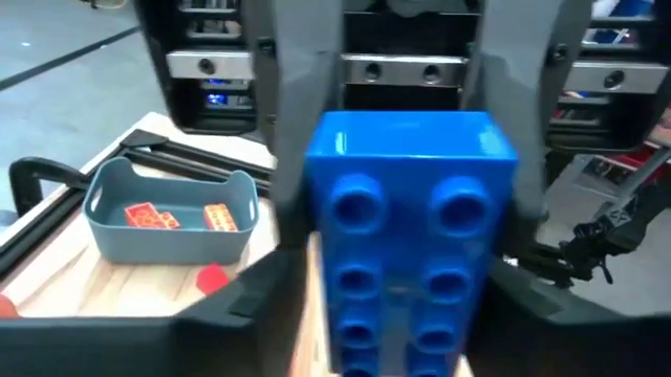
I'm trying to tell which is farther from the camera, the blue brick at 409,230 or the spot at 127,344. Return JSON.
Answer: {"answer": "blue brick at 409,230"}
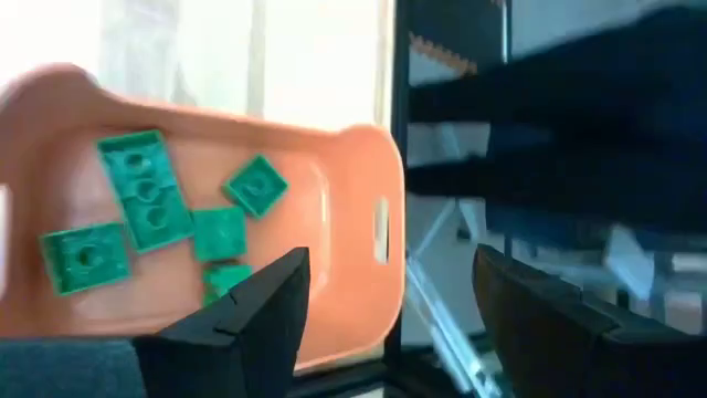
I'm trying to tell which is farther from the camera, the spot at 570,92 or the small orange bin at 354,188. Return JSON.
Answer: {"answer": "spot at 570,92"}
